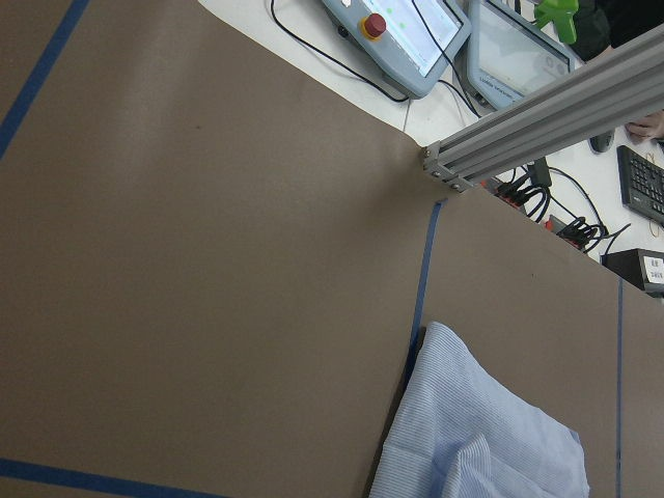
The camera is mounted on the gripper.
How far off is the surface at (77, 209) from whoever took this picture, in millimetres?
354 mm

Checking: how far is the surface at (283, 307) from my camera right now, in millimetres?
429 mm

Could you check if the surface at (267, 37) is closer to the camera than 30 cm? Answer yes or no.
No

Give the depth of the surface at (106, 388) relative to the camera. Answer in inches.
13.4 in

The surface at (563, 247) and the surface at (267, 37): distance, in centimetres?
49.8 cm

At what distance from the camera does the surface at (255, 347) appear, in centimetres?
40.7 cm

